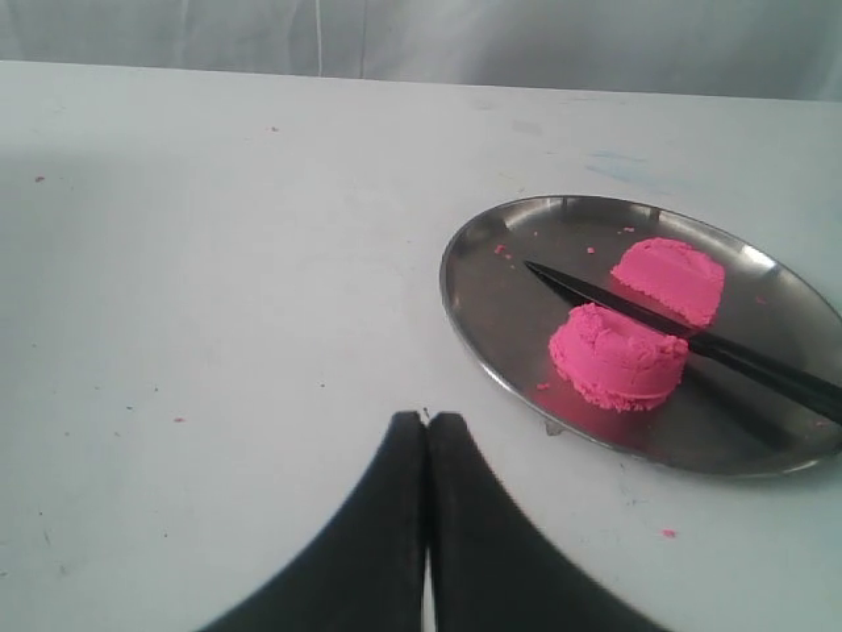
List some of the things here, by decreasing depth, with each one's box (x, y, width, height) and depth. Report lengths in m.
- pink play dough piece: [612, 238, 113, 89]; 0.416 m
- dark gray plate: [441, 196, 401, 279]; 0.355 m
- black knife: [525, 261, 317, 164]; 0.346 m
- pink play dough piece: [549, 304, 139, 107]; 0.342 m

